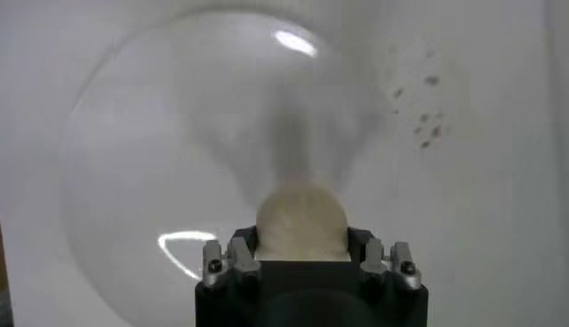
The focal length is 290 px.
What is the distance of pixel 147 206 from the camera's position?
0.287 metres

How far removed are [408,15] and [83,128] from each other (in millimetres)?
347

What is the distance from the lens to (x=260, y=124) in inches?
11.68

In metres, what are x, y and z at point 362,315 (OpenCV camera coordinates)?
(0.032, 0.065, 0.125)

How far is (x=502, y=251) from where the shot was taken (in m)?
0.334

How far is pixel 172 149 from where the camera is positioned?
28.7 centimetres

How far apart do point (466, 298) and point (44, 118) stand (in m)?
0.483

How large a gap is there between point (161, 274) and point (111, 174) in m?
0.110

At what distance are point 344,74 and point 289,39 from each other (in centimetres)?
6.5

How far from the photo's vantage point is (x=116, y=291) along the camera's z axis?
28.4 centimetres

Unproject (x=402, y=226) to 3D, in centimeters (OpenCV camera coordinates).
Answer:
(12.6, 6.7, 31.9)

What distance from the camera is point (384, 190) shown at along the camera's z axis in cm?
31.3

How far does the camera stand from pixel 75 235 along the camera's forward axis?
11.02 inches

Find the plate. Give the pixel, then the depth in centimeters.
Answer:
(132, 179), 28.4 centimeters

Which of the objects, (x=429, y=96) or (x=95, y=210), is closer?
(x=95, y=210)

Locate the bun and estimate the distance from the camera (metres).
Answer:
(302, 219), 0.211 metres

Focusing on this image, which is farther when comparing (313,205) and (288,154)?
(288,154)

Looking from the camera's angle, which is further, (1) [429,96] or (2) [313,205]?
(1) [429,96]

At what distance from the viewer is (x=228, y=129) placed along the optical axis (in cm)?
29.3
